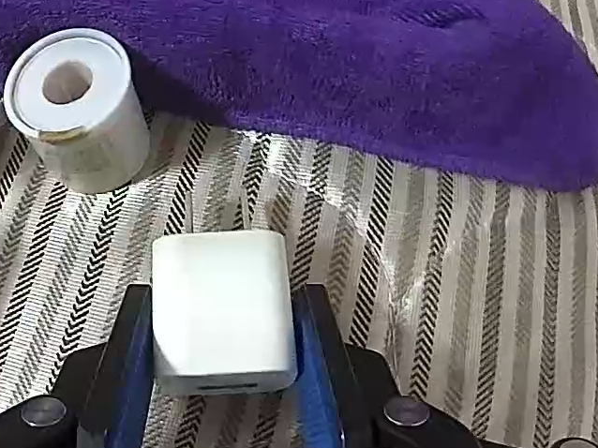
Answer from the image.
<question>Would a 4 cm slot accommodate the white charger cube widthwise? (Y/N)</question>
<answer>Y.</answer>
